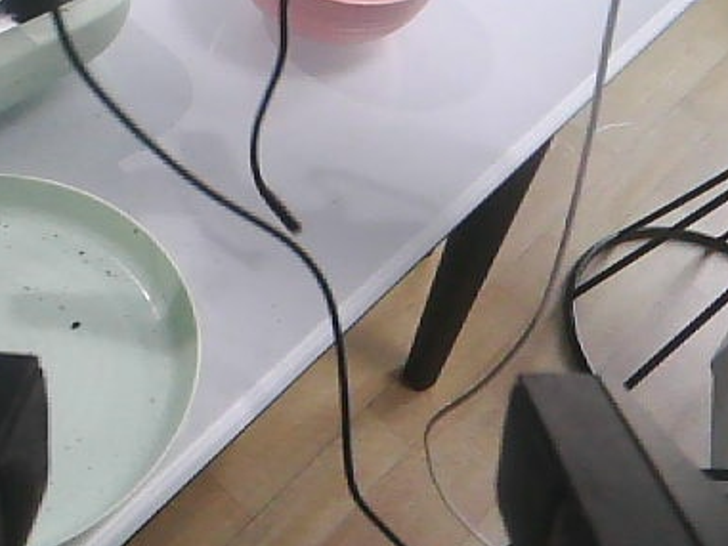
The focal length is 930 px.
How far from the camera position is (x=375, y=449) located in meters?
1.31

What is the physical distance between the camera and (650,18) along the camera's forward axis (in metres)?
0.67

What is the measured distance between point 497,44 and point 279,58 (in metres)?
0.15

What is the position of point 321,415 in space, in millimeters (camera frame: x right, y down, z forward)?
(-59, 197, 1314)

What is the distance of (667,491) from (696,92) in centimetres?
197.7

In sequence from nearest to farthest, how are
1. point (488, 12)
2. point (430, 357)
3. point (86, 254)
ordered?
point (86, 254) < point (488, 12) < point (430, 357)

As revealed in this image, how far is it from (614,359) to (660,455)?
1440 mm

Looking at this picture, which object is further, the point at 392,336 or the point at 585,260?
the point at 585,260

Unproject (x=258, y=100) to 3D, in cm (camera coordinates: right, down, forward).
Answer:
(-6.1, -10.0, 53.6)

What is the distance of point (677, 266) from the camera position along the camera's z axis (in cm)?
163.4

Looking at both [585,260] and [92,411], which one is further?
[585,260]

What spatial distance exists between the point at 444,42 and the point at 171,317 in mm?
285

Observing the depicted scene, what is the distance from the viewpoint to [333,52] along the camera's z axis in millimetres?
576

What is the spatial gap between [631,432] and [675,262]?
161.5 cm

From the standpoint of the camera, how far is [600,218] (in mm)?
1659

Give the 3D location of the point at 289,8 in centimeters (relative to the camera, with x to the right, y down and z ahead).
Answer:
(-4.2, -15.1, 52.5)

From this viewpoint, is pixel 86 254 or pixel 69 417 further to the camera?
pixel 86 254

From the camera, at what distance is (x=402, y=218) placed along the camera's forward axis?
505mm

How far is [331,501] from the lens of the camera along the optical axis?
1.25 meters

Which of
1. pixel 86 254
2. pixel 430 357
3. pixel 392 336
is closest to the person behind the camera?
pixel 86 254

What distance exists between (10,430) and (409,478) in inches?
48.51

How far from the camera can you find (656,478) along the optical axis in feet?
0.31

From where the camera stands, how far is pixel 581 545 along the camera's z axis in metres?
0.09
